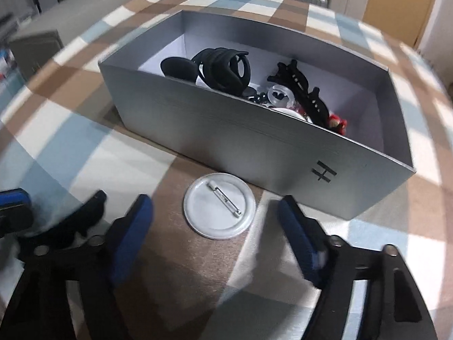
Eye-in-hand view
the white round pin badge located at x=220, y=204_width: 0.043 m
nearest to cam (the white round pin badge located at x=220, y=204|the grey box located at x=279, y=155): the grey box
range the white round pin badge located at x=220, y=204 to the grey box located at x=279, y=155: 0.048 m
